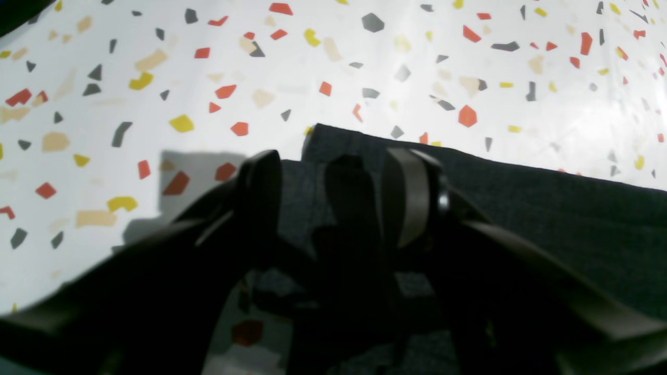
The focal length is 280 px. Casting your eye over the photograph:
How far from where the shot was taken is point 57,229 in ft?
0.441

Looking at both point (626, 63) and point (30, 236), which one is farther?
point (626, 63)

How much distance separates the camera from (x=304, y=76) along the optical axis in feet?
0.551

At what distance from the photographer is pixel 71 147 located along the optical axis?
0.143 metres

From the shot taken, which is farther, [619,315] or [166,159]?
[166,159]

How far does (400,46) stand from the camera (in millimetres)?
179

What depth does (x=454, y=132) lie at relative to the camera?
0.561 feet

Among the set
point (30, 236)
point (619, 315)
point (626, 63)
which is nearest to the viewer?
point (619, 315)

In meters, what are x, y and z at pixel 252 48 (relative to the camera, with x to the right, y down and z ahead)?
(-0.051, -0.084, 0.168)

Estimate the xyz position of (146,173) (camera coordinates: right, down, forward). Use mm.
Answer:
(-100, -9, 146)

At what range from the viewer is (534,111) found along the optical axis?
0.180 metres

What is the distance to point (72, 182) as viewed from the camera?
0.459 feet

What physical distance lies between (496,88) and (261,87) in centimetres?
14.7

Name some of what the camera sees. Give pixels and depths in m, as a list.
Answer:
- T-shirt [547,208]: 0.160 m

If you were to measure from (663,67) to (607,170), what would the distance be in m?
0.101

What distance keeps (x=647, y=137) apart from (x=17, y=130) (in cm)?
37.2

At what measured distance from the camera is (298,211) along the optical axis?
0.468 feet

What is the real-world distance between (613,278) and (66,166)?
0.966ft
